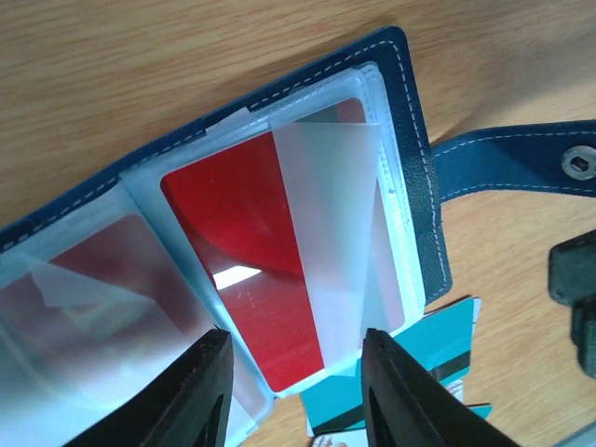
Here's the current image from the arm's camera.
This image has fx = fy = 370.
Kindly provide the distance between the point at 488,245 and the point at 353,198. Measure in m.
0.081 m
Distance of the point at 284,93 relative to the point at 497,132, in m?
0.067 m
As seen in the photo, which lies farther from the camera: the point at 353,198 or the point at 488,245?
the point at 488,245
